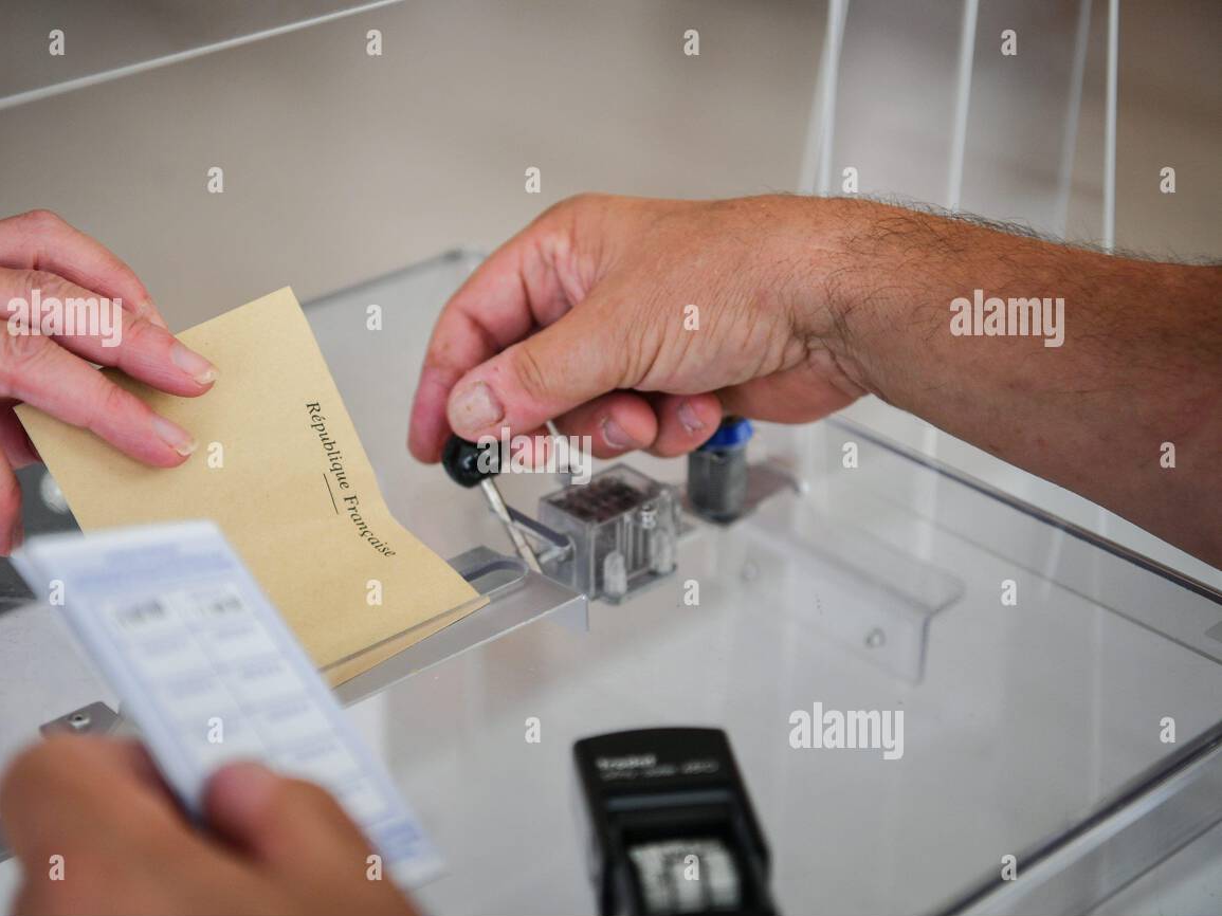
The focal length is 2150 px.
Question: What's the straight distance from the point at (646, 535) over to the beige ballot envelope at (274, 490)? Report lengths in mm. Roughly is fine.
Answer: 118 mm.

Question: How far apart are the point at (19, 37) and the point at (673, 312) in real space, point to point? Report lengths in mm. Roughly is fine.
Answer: 245 mm.

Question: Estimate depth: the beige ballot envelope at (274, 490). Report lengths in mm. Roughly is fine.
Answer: 601 mm.

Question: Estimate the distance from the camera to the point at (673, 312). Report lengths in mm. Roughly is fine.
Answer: 667 mm.

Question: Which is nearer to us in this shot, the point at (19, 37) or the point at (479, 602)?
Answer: The point at (479, 602).

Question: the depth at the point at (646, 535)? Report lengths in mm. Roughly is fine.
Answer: 649 mm.

